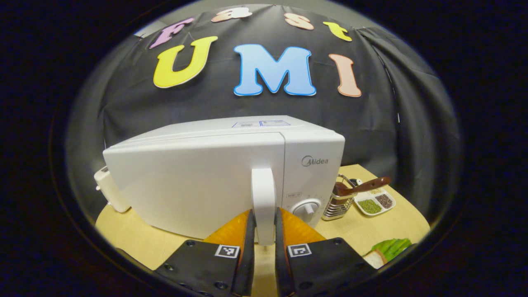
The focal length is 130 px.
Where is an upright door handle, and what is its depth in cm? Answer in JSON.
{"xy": [264, 189], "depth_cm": 11.6}
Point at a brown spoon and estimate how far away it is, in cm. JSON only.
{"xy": [365, 185], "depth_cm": 18.4}
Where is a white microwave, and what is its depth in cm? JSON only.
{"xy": [194, 177], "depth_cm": 13.3}
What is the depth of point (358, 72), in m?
0.48
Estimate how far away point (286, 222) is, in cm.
10.6
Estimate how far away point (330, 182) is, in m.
0.16
